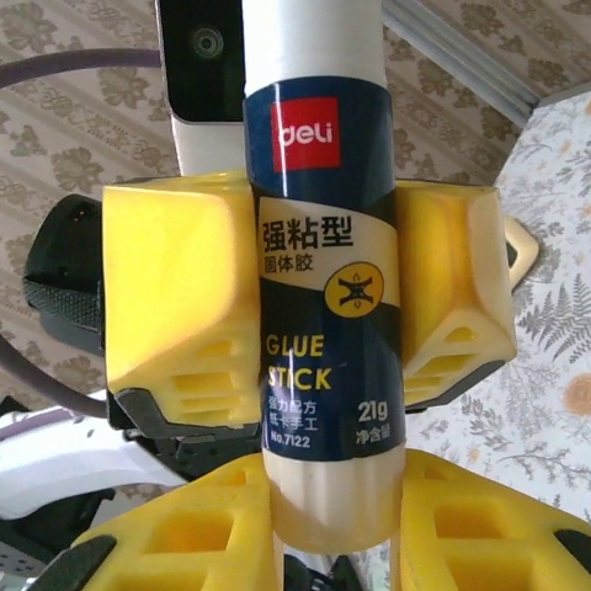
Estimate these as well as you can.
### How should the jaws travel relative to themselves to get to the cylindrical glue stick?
Left by 0 centimetres; up by 7 centimetres; forward by 1 centimetre.

